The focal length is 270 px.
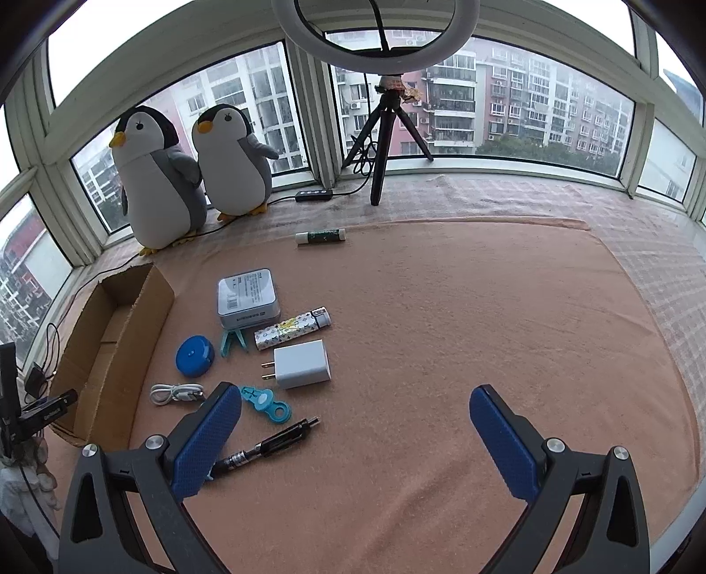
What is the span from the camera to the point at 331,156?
0.459 m

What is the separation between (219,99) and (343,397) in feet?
1.845

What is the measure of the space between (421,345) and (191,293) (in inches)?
12.56

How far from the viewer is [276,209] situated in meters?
0.465

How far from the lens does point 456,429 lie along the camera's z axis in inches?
7.92

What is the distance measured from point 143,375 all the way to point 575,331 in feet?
1.705

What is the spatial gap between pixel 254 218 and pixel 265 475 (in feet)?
1.370

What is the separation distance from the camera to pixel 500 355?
0.782ft

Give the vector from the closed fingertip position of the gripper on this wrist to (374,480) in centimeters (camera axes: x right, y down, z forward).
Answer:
(1.5, 10.0, 5.5)

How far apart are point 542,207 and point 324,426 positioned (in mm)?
515

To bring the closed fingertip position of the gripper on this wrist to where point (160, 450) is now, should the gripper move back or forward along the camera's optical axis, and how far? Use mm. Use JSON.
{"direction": "back", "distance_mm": 72}

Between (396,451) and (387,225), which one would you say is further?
(387,225)

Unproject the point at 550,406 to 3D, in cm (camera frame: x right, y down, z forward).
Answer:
(18.4, 9.3, 19.5)

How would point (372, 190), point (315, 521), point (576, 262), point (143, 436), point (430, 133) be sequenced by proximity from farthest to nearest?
1. point (430, 133)
2. point (372, 190)
3. point (576, 262)
4. point (143, 436)
5. point (315, 521)

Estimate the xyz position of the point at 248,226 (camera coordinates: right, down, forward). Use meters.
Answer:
(-0.187, -0.141, 0.440)

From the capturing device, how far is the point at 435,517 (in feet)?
0.514

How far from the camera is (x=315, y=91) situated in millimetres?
348

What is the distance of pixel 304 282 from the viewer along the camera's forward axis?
33.0 cm

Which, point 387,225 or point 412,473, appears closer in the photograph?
point 412,473

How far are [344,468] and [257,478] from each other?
0.078 meters

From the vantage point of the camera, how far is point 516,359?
232 millimetres

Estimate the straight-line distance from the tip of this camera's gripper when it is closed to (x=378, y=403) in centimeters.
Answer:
11.0

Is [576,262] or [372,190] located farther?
[372,190]

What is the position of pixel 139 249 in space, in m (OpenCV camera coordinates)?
(-0.505, -0.136, 0.482)

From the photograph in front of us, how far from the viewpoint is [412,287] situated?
30.5cm

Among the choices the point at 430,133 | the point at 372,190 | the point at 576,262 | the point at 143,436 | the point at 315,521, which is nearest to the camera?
the point at 315,521

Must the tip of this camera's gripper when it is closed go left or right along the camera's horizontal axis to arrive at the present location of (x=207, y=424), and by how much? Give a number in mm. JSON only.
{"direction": "left", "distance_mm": 51}
